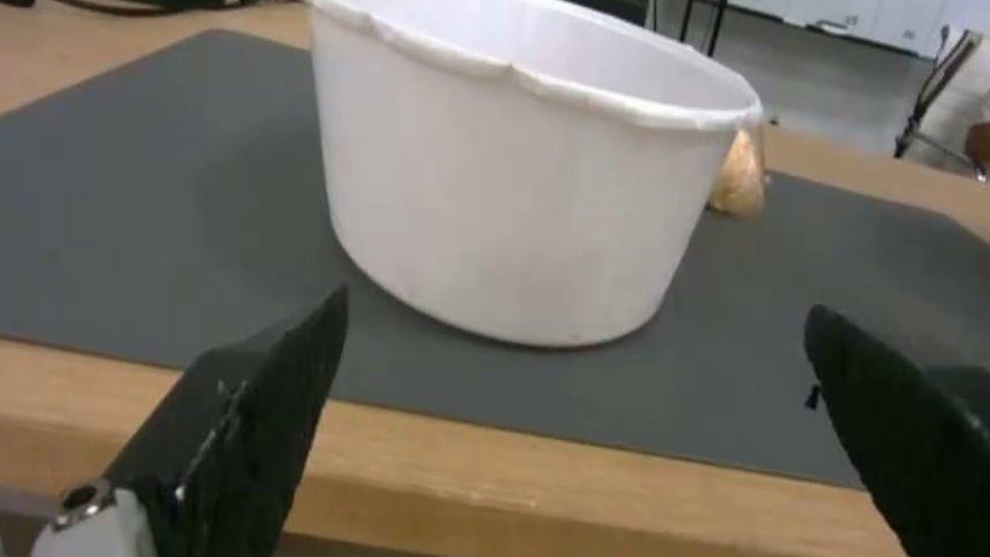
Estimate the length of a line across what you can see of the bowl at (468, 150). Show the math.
Actual span ≈ 17.3 cm
Opposite edges: (317, 102), (696, 224)
Span in pixels = √((696 − 317)² + (224 − 102)²) = 398 px
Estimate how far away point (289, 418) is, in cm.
9.7
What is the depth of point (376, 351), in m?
0.227
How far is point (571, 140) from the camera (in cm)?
19.6
